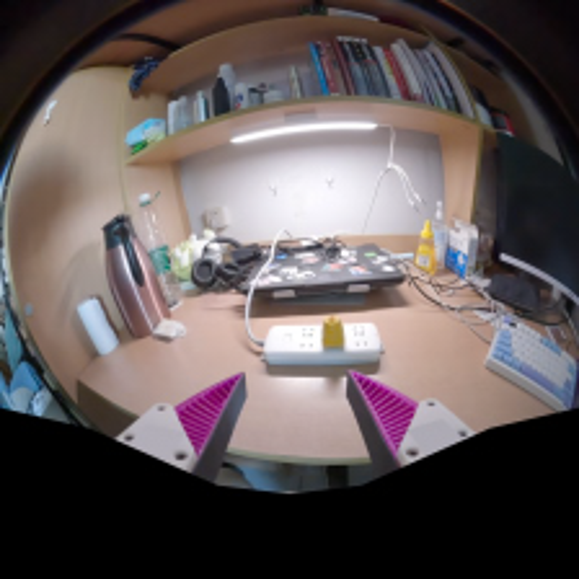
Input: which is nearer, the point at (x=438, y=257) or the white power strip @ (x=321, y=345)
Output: The white power strip @ (x=321, y=345)
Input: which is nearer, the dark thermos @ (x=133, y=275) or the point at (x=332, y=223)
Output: The dark thermos @ (x=133, y=275)
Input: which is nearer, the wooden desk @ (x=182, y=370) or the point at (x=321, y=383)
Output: The point at (x=321, y=383)
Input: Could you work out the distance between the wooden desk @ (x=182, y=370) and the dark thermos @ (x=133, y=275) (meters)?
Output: 0.215 m
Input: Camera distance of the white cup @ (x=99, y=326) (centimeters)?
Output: 37.3 cm
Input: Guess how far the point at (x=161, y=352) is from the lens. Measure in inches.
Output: 15.4 in
